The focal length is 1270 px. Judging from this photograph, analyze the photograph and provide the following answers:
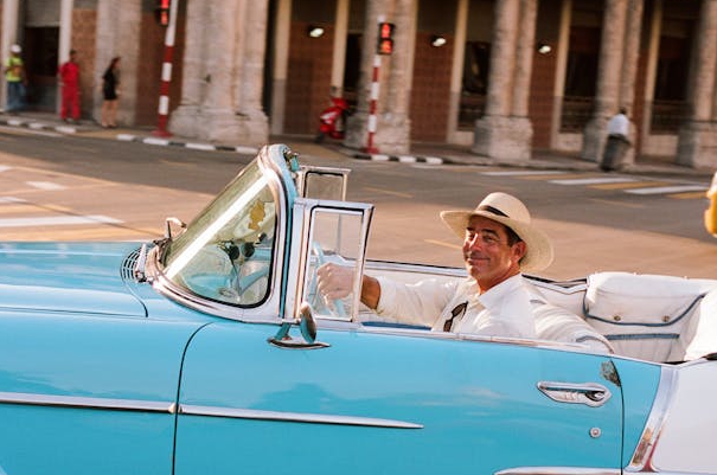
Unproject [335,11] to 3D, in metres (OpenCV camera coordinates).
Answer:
(-0.61, -6.11, 34.31)

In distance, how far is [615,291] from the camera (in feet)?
17.5

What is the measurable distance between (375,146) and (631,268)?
616 inches

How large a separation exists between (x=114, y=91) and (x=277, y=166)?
26444 millimetres

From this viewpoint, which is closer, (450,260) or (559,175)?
(450,260)

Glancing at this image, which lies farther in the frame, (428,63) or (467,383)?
(428,63)

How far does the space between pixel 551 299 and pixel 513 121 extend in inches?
1095

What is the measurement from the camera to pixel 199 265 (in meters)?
4.35

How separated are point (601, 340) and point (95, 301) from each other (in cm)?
174

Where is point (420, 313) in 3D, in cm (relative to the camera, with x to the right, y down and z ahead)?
(25, 31, 520)

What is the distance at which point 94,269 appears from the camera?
15.3 ft

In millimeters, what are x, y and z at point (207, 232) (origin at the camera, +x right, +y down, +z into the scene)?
(-539, -17, 4551)

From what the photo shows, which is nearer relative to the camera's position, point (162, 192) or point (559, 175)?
point (162, 192)

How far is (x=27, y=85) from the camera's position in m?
33.2

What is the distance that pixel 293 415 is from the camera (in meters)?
3.69

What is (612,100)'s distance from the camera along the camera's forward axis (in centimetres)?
3530

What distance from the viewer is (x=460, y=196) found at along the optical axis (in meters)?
21.2

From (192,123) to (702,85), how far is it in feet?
53.4

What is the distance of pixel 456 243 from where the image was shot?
1563cm

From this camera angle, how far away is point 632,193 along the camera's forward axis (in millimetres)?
24882

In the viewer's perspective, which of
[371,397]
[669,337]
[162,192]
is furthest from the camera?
[162,192]

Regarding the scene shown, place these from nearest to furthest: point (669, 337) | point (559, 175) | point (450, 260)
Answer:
point (669, 337)
point (450, 260)
point (559, 175)

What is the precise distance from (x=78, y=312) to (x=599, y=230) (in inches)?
576
